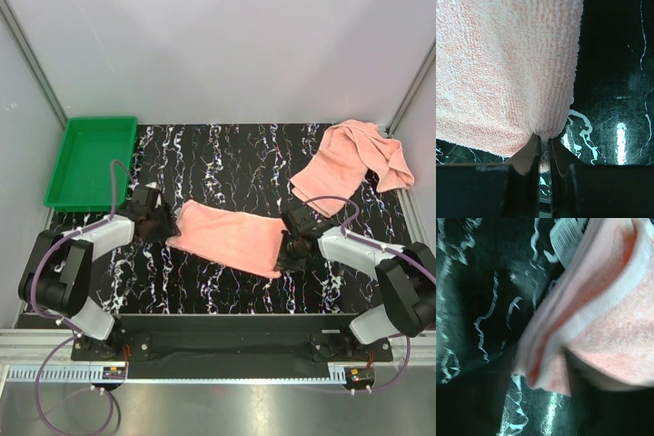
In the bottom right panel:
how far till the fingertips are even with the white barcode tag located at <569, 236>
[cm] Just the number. 5.9
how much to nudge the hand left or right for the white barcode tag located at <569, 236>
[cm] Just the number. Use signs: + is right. 2.3
